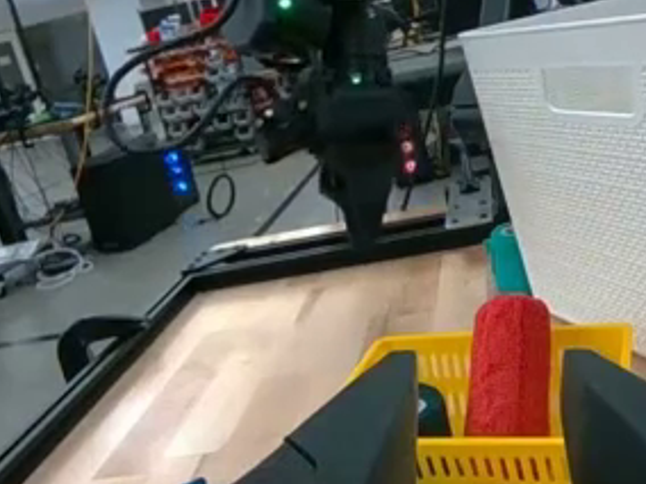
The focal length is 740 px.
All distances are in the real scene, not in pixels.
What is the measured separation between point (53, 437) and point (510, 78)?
1.422 feet

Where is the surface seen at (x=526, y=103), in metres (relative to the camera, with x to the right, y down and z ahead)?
(0.123, -0.084, 0.432)

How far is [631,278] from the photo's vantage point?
1.327 feet

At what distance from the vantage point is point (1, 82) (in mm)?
4450

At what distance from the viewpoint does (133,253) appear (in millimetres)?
4534

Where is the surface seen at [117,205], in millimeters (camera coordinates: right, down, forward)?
(-1195, -215, 4567)

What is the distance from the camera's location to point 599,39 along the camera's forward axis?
1.138 feet

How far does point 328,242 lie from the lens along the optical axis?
884mm

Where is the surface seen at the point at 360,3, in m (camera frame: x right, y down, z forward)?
(0.031, -0.189, 0.584)

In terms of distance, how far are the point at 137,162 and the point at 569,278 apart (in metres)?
4.454

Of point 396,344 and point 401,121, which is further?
point 401,121

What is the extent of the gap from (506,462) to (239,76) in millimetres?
361

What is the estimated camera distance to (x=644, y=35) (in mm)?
320

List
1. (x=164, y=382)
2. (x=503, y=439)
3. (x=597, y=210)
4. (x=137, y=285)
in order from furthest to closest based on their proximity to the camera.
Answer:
(x=137, y=285) → (x=164, y=382) → (x=597, y=210) → (x=503, y=439)

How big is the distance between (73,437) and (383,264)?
13.77 inches

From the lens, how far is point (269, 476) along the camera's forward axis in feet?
0.225

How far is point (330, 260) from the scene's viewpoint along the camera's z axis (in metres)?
0.834

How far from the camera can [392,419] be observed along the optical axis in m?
0.080

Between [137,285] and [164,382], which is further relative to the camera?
[137,285]

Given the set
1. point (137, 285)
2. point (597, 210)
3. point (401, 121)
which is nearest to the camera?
point (597, 210)

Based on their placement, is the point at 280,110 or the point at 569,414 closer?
the point at 569,414

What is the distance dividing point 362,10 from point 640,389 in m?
0.536

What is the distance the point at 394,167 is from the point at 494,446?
273 mm
